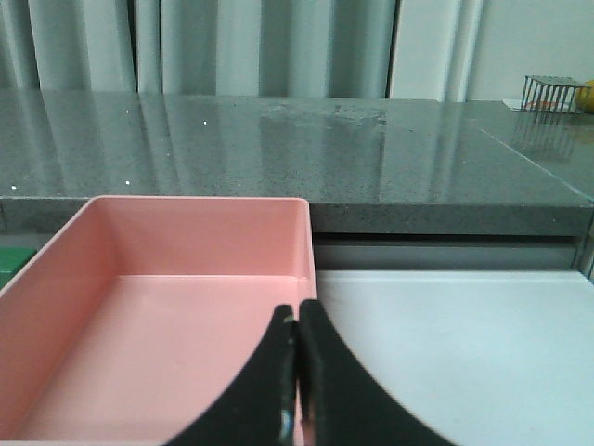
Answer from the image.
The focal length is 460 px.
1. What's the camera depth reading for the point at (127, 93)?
42.5 inches
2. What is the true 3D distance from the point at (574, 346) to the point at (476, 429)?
6.6 inches
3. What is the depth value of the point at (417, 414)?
14.7 inches
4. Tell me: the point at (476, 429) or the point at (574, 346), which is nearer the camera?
the point at (476, 429)
